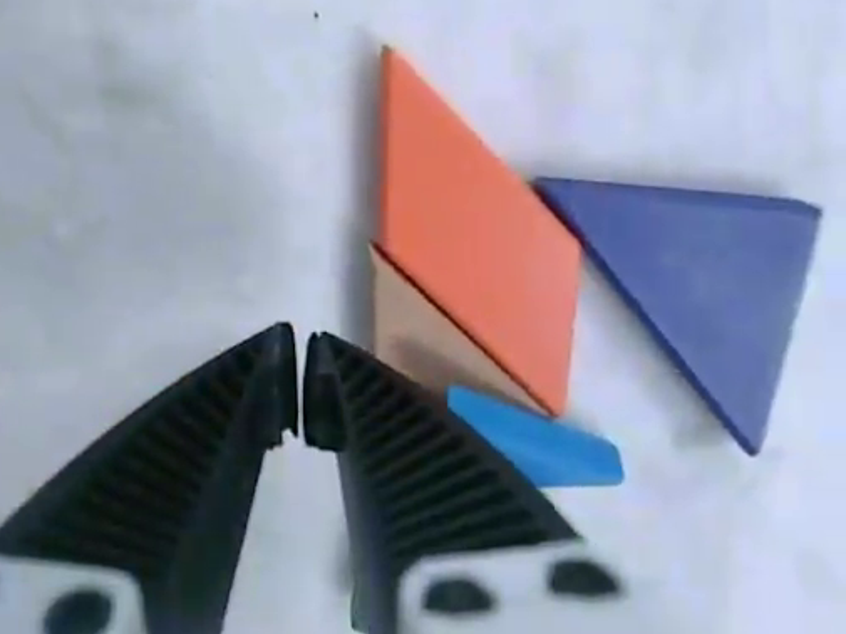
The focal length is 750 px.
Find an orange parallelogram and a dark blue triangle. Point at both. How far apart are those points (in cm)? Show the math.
Orange parallelogram: at (471, 240), depth ~ 13.0 cm
Dark blue triangle: at (699, 274), depth ~ 13.0 cm
Offset across the image ~ 3.9 cm
Depth offset = 13.0 - 13.0 = 0.0 cm
Total distance = sqrt(offset across the image**2 + depth offset**2) = sqrt(3.9**2 + 0.0**2) = 3.9 cm
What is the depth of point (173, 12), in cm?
12.7
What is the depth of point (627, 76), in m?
0.128
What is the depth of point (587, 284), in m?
0.140
